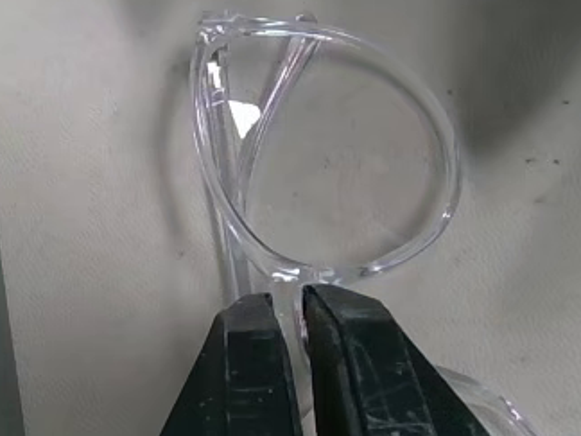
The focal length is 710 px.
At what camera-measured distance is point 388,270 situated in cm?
12.6

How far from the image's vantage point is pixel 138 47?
149 mm

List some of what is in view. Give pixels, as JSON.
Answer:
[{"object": "clear glasses", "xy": [361, 176]}]

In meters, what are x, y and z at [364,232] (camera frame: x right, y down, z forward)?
(0.013, 0.003, 0.128)

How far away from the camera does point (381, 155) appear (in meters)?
0.132

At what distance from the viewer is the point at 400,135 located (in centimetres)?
13.3

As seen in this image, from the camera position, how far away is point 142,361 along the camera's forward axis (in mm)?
128

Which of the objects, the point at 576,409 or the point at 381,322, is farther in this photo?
the point at 576,409

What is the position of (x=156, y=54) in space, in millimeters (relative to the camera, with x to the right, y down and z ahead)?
(-28, -34, 148)

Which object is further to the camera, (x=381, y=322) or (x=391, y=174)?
(x=391, y=174)

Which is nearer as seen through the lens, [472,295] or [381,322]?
[381,322]

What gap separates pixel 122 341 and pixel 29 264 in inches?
1.03

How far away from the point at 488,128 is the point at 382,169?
20 millimetres

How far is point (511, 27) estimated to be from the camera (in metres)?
0.135

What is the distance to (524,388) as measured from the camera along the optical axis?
116mm

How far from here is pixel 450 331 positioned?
4.74 inches

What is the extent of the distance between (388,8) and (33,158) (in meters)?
0.078
